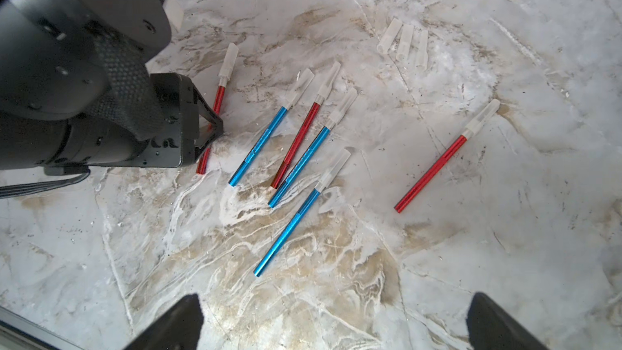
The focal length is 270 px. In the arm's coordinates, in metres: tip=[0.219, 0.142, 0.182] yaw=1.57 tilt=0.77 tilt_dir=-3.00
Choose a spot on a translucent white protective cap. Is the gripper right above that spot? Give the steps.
Translucent white protective cap: at (307, 75)
Going straight down, the gripper lands at: (361, 268)
Error right in the picture ≈ -0.054 m
Error up in the picture ≈ 0.184 m
Picture right, in the arm's axes = (cos(yaw), sin(yaw)) = (cos(1.57), sin(1.57)) = (0.001, 1.000)
Picture up, in the arm's axes = (-sin(yaw), cos(yaw)) = (-1.000, 0.001)
Move = error right · picture right + error up · picture up = -0.054 · (0.001, 1.000) + 0.184 · (-1.000, 0.001) = (-0.184, -0.054) m
Goal = tip + move = (0.219, 0.142) + (-0.184, -0.054) = (0.035, 0.088) m
Length of the move = √((-0.184)² + (-0.054)²) = 0.192 m
Lined up (within 0.02 m)? 0.192 ≥ 0.02, so no
